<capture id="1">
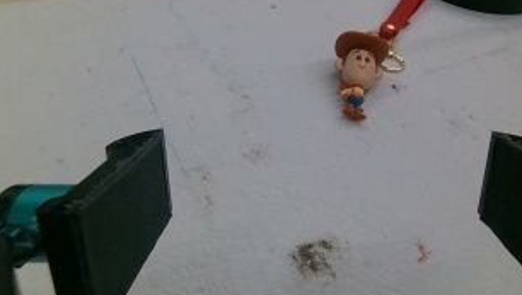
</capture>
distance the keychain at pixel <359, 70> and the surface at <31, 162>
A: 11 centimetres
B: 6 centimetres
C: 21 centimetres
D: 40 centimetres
C
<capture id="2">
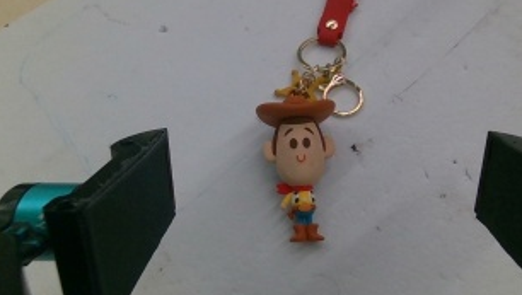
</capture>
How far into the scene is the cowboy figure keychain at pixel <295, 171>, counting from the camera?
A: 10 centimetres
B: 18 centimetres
B
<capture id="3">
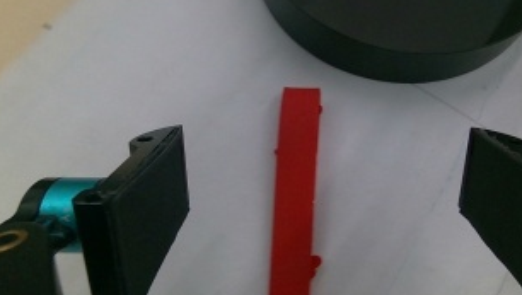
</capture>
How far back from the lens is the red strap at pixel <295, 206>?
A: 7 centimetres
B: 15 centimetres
B
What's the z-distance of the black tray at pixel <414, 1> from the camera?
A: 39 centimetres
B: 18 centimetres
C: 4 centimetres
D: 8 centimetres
B
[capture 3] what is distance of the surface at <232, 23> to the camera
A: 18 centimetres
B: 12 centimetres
A
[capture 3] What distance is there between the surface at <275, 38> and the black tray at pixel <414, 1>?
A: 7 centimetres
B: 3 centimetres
A
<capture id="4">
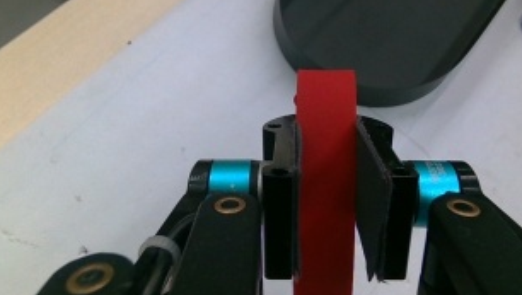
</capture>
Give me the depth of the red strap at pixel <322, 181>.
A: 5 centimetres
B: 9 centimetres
B
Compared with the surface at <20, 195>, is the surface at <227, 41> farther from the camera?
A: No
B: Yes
B
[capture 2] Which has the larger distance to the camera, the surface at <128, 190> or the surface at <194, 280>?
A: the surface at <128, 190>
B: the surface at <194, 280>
B
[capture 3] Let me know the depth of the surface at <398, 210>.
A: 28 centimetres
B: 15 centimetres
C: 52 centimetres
B
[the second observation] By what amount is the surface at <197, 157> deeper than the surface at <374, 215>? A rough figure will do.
3 centimetres.
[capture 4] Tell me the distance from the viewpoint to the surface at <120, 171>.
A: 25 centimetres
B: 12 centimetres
A
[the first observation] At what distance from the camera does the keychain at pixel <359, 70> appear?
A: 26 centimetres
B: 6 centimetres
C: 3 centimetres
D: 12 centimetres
A
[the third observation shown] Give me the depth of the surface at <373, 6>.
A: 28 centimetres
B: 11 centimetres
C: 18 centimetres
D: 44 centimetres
C
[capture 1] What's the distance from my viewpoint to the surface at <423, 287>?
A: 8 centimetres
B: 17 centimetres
B
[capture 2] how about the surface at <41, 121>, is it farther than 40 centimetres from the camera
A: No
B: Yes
A
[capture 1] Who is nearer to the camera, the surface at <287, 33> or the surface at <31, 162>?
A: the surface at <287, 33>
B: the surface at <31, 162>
B
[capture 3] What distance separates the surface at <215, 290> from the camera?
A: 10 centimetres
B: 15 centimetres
B
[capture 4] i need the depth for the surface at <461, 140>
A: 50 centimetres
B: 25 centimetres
B
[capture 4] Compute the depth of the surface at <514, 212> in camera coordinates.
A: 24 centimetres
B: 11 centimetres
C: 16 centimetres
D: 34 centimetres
A
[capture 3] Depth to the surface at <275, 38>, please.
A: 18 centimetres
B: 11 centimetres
A
